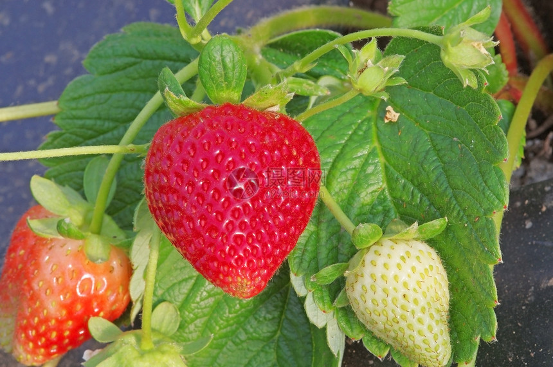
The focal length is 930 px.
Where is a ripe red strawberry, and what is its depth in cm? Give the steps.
Pixel: (233, 190)
Opposite edges: (218, 105), (251, 295)
Apparent size = √((251 - 218)² + (295 - 105)²) = 193 px
True size ≈ 3.6 cm
Distance = focal length × true size / apparent size = 930 × 3.6 / 193 = 17.3 cm
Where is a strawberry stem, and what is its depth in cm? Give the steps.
Pixel: (128, 140)
Opposite edges: (89, 229), (197, 58)
Apparent size = √((197 - 89)² + (229 - 58)²) = 202 px
True size ≈ 4.3 cm
Distance = focal length × true size / apparent size = 930 × 4.3 / 202 = 19.8 cm
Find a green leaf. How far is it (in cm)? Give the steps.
Pixel: (417, 182)
Opposite edges: (386, 48), (456, 360)
Apparent size = √((456 - 386)² + (360 - 48)²) = 320 px
True size ≈ 6.9 cm
Distance = focal length × true size / apparent size = 930 × 6.9 / 320 = 20.1 cm
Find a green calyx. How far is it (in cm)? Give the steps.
Pixel: (373, 237)
Opposite edges: (310, 278), (444, 217)
Apparent size = √((444 - 310)² + (278 - 217)²) = 147 px
True size ≈ 3.0 cm
Distance = focal length × true size / apparent size = 930 × 3.0 / 147 = 19.0 cm
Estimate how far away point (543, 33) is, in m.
0.262
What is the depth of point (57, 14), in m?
0.282
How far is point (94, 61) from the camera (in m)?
0.243
